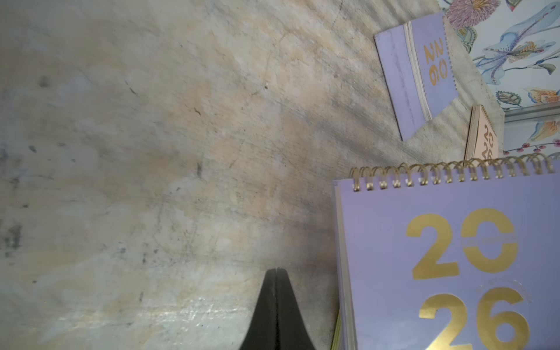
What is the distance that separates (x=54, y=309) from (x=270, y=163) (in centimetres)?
16.3

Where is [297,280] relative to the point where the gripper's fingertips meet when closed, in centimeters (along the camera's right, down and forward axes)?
(2.0, 5.2, 10.2)

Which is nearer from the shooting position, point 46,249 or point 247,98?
point 46,249

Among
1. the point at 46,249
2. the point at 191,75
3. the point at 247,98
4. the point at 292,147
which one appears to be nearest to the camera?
the point at 46,249

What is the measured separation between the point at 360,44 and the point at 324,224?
0.221 meters

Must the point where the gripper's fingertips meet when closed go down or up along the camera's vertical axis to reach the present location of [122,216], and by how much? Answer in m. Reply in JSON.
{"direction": "up", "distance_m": 0.023}

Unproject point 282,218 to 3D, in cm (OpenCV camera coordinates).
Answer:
(0.5, 4.2, 18.9)

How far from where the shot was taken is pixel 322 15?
0.223m

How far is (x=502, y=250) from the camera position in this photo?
13.1 cm

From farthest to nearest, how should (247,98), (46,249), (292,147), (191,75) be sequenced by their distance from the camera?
(292,147)
(247,98)
(191,75)
(46,249)

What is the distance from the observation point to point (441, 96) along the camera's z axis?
1.148ft

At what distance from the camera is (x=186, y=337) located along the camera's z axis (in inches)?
5.78

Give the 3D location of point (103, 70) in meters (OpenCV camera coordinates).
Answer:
(-0.111, -0.060, 0.125)

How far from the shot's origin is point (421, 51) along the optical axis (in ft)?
1.028

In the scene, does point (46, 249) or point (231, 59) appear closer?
point (46, 249)

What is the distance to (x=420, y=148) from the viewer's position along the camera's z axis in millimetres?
333

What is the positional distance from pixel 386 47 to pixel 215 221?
0.315 m

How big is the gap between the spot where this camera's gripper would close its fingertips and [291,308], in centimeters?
2.6

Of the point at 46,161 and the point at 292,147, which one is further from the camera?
the point at 292,147

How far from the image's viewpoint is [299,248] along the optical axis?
199 mm

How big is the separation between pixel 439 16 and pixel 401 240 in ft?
1.395

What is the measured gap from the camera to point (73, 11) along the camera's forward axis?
118mm

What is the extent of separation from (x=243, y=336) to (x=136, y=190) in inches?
5.60

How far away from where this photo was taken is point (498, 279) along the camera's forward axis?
0.422ft

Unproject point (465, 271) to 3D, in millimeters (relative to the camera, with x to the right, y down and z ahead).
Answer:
(124, 62, 129)

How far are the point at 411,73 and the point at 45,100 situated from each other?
40.4 cm

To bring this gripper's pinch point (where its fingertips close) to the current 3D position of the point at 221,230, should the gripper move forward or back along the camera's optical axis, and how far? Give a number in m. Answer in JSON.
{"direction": "forward", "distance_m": 0.065}
